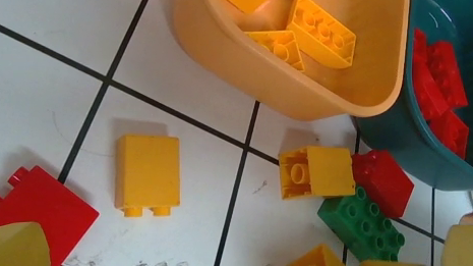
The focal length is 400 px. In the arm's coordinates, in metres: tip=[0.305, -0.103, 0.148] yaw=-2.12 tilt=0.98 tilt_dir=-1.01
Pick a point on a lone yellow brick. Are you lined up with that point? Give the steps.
Lone yellow brick: at (148, 170)
Where the gripper would land if lowered straight down: (90, 251)
Offset right in the picture ≈ 0.021 m
Offset up in the picture ≈ 0.041 m
Picture right, in the arm's axes = (cos(yaw), sin(yaw)) = (cos(-2.12), sin(-2.12)) = (-0.522, -0.853)
Picture up, in the arm's axes = (-sin(yaw), cos(yaw)) = (0.853, -0.522)
Move = offset right * picture right + offset up * picture up = 0.021 * (-0.522, -0.853) + 0.041 * (0.853, -0.522) = (0.024, -0.039) m
Goal = tip + move = (0.305, -0.103) + (0.024, -0.039) = (0.329, -0.142) m
Length of the move = sqrt(0.024^2 + (-0.039)^2) = 0.046 m
Lined up (within 0.02 m)? 0.046 >= 0.02, so no
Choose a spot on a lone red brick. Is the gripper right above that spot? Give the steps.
Lone red brick: at (40, 213)
Where the gripper would land if lowered straight down: (90, 251)
Offset right in the picture ≈ -0.028 m
Offset up in the picture ≈ 0.016 m
Picture right, in the arm's axes = (cos(yaw), sin(yaw)) = (cos(-2.12), sin(-2.12)) = (-0.522, -0.853)
Picture up, in the arm's axes = (-sin(yaw), cos(yaw)) = (0.853, -0.522)
Move = offset right * picture right + offset up * picture up = -0.028 * (-0.522, -0.853) + 0.016 * (0.853, -0.522) = (0.028, 0.016) m
Goal = tip + move = (0.305, -0.103) + (0.028, 0.016) = (0.333, -0.087) m
Length of the move = sqrt(0.028^2 + 0.016^2) = 0.032 m
Lined up (within 0.02 m)? 0.032 >= 0.02, so no
